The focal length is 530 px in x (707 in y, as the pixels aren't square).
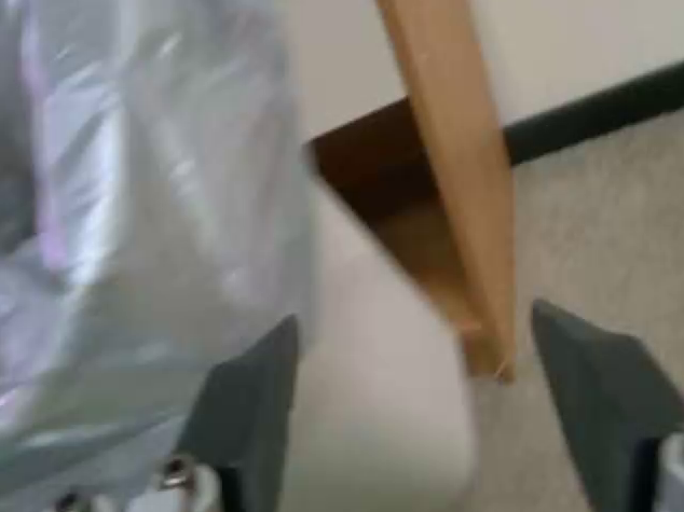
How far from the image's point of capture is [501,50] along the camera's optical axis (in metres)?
0.771

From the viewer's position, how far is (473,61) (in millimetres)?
687

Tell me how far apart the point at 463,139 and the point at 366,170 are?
0.958 feet

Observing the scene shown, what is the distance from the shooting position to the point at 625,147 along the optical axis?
2.279ft

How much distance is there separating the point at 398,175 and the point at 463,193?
27.3cm

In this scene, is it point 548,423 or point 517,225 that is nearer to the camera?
point 548,423

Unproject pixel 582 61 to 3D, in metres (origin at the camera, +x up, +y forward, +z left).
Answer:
(0.212, 0.754, -0.350)

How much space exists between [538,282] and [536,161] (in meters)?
0.194

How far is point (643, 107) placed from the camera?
0.736m

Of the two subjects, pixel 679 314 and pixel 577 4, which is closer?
pixel 679 314

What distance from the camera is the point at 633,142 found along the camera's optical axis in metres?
0.689

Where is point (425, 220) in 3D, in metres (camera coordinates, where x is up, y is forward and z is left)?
(0.034, 0.684, -0.109)

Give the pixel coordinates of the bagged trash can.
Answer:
(388, 381)

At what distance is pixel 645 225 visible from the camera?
600 millimetres

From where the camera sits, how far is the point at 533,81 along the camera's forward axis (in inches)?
30.89

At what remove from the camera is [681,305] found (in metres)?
0.521

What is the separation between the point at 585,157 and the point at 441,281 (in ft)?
0.920
